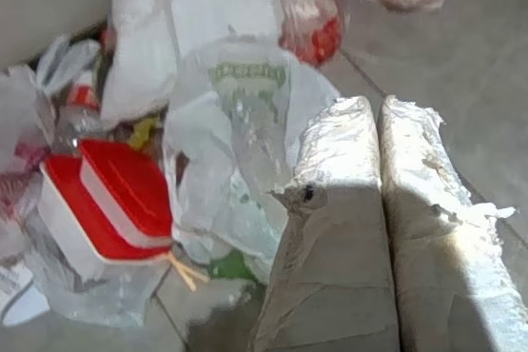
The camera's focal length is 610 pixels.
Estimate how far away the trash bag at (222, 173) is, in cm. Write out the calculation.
Actual size ≈ 25.9 cm
Edges: (190, 256), (273, 45)
Size in the image = √((273 − 190)² + (256 − 45)²) = 227 px
Depth = focal length × actual size ÷ size in the image = 610 × 25.9 ÷ 227 = 69.6 cm
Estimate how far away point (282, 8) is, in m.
0.819
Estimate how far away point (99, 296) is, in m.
0.707
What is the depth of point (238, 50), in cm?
65.9
